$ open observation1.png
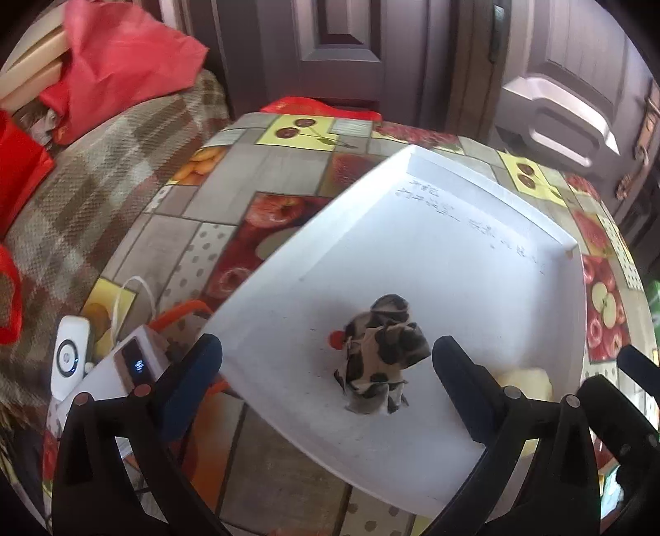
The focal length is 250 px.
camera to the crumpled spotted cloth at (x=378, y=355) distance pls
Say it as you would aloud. Twelve centimetres
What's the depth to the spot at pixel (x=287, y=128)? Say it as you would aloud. Thirty-seven centimetres
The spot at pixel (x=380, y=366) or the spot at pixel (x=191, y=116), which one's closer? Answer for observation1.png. The spot at pixel (x=380, y=366)
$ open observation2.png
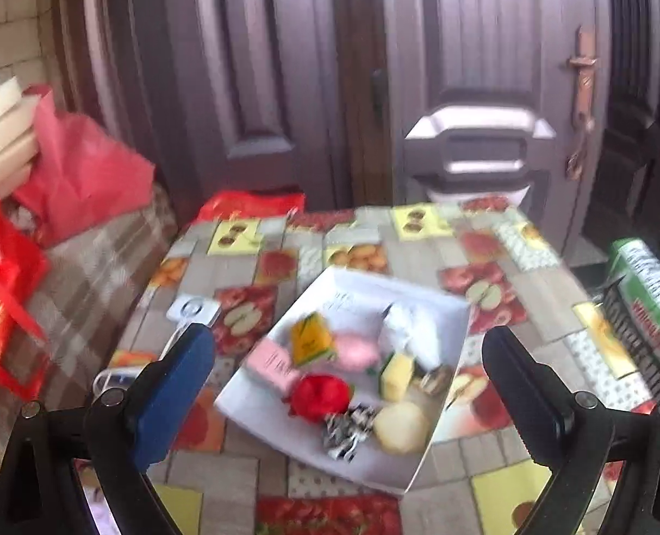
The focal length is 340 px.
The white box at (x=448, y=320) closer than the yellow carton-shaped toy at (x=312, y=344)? No
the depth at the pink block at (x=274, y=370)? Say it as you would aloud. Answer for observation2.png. Forty-one centimetres
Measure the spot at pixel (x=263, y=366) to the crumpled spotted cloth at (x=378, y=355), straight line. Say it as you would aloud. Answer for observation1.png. Eight centimetres
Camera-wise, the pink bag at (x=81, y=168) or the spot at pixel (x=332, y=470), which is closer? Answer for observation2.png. The spot at pixel (x=332, y=470)
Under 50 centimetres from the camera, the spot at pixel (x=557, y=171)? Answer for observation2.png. No
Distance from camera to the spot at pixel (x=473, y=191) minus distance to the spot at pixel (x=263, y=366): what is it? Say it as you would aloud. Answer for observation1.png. Nine centimetres
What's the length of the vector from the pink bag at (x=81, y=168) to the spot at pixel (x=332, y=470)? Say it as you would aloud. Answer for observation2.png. Sixty-eight centimetres
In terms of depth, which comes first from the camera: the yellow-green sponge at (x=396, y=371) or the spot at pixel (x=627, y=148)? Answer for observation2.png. The yellow-green sponge at (x=396, y=371)
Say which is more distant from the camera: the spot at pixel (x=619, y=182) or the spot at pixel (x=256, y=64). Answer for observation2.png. The spot at pixel (x=619, y=182)
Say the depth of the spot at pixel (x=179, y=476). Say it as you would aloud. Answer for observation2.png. Thirty-three centimetres
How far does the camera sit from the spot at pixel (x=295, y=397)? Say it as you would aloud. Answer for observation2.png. Thirty-eight centimetres
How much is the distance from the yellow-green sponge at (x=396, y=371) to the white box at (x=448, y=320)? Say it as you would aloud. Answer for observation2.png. Seventeen centimetres
